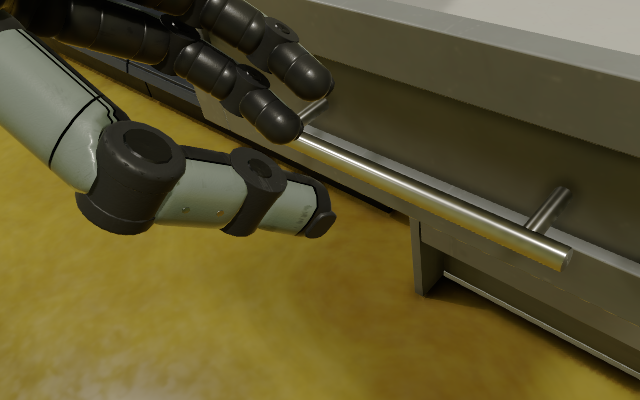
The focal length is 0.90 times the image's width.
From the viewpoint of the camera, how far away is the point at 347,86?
0.36 metres

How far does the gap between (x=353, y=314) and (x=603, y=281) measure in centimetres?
76.7

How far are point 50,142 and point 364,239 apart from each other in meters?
1.05

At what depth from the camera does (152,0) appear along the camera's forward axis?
0.20 meters

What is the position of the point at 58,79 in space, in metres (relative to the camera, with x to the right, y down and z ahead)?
(-0.061, -0.028, 0.135)

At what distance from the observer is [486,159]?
31.4 centimetres

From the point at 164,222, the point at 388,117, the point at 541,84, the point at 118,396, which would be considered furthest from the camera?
the point at 118,396

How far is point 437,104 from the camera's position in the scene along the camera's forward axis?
0.32 meters

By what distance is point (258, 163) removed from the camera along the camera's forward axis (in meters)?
0.16

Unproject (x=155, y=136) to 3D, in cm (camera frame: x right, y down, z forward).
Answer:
(-4.0, -1.5, 13.9)

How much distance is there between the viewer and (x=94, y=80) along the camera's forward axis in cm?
187.4

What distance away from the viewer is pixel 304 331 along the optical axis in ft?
3.38

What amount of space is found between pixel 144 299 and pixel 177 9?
1017 millimetres

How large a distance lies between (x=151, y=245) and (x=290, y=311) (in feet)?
1.25

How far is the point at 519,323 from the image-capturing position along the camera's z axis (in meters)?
0.97

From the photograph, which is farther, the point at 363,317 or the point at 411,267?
the point at 411,267

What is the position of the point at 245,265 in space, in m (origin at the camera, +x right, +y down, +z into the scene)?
(-0.151, 0.133, 1.171)

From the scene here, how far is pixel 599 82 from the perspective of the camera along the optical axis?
0.23 metres

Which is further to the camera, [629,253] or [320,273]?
[320,273]

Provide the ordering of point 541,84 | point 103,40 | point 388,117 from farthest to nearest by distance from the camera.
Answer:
point 388,117 > point 541,84 > point 103,40

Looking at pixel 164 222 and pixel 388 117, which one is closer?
pixel 164 222

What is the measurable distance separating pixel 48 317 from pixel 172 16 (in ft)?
3.56

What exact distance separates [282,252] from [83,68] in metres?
1.19
